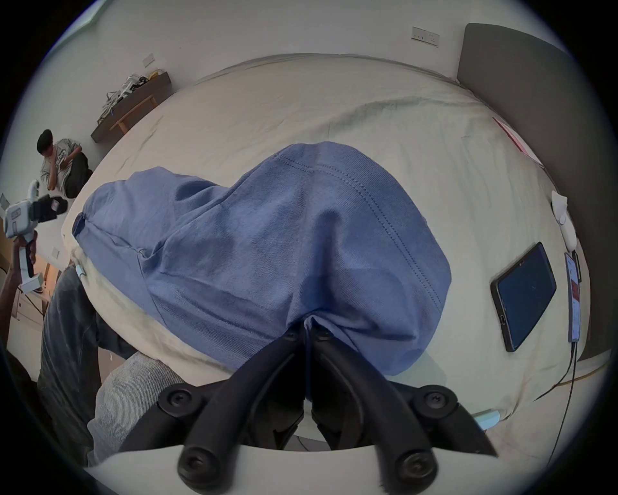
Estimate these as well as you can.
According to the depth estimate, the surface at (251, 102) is 29.8 centimeters from the camera.
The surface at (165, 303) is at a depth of 13.3 centimeters.
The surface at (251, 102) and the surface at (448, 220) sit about 41.4 centimeters from each other.
